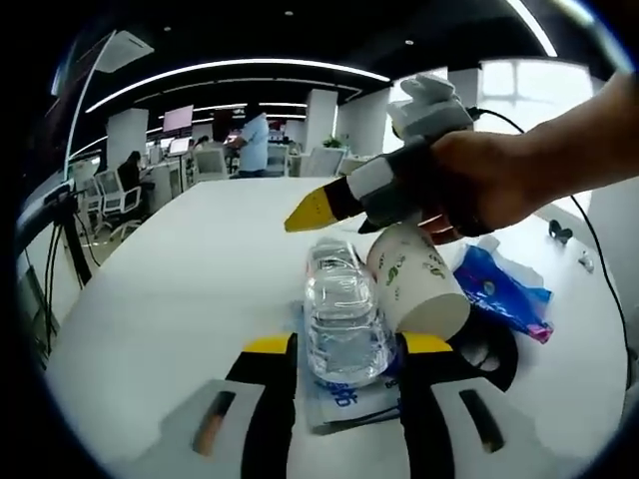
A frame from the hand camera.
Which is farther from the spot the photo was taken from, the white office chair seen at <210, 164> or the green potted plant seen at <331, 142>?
My answer is the green potted plant.
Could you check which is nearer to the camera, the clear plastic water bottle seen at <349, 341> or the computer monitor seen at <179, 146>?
It looks like the clear plastic water bottle is nearer.
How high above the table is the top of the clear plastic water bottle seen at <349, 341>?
Its top is 2.3 inches up.
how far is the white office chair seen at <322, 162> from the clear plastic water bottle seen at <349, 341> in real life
About 89.2 inches, straight-line.
